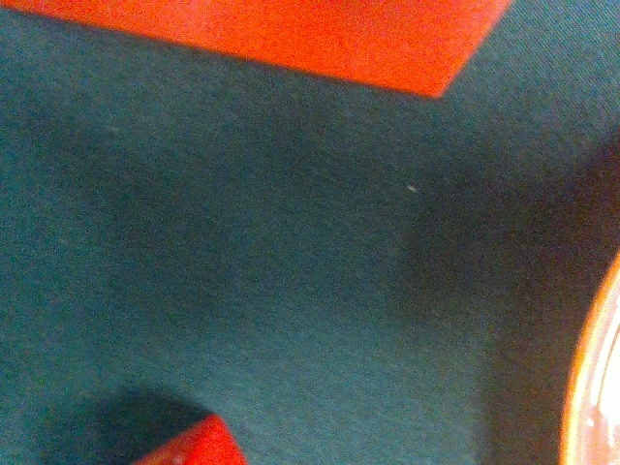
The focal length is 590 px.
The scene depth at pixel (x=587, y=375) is 13.0 centimetres.
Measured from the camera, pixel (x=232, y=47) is 13.1 centimetres away.
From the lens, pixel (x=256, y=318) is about 13.5 centimetres away.
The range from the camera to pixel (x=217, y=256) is 13.5 centimetres.
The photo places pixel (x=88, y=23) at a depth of 13.4 centimetres.
